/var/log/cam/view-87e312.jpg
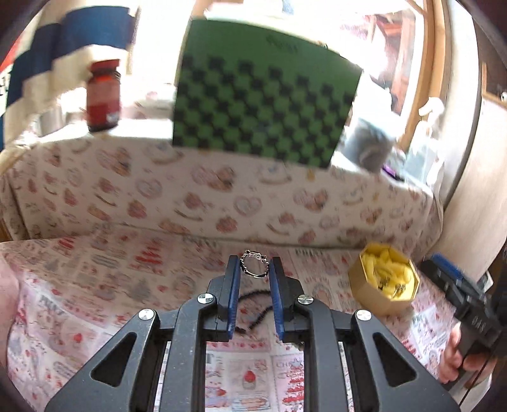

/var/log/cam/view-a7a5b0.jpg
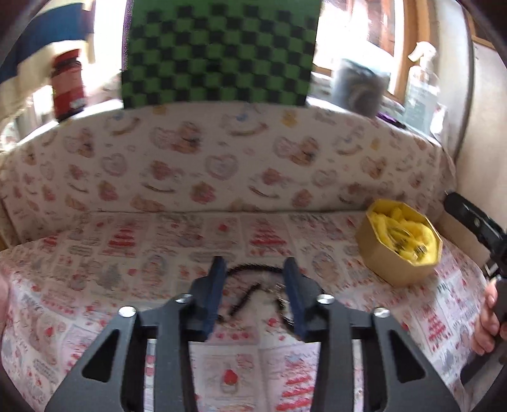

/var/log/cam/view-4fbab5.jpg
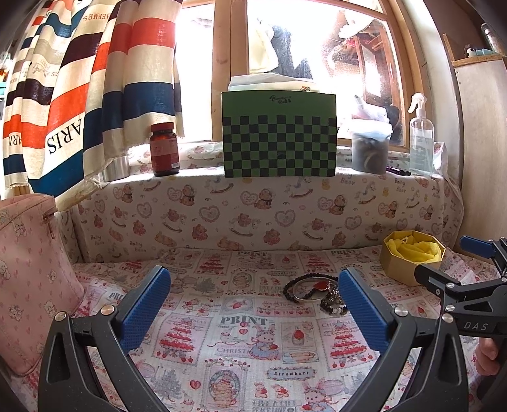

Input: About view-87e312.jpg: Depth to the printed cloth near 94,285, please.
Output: approximately 6.5 in
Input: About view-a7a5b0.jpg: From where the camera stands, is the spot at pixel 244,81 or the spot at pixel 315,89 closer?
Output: the spot at pixel 244,81
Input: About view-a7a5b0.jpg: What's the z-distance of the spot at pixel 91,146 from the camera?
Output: approximately 6.3 in
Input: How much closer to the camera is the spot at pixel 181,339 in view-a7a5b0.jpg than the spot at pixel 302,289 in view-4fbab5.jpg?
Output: 7.7 in
